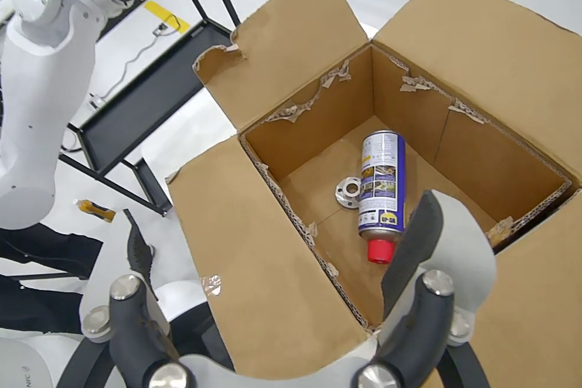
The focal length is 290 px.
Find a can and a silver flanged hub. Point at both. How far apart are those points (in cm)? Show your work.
Can: at (383, 157), depth ≈ 42.1 cm
Silver flanged hub: at (349, 187), depth ≈ 48.2 cm
Gap across the image ≈ 5.9 cm
Depth gap = 48.2 - 42.1 = 6.1 cm
Straight-line distance = sqrt(gap across the image^2 + depth gap^2) = sqrt(5.9^2 + 6.1^2) = 8.5 cm
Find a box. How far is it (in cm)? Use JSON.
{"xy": [510, 112], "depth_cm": 29.0}
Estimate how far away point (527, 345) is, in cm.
20.4
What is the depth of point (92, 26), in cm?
36.8
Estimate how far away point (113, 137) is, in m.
1.05
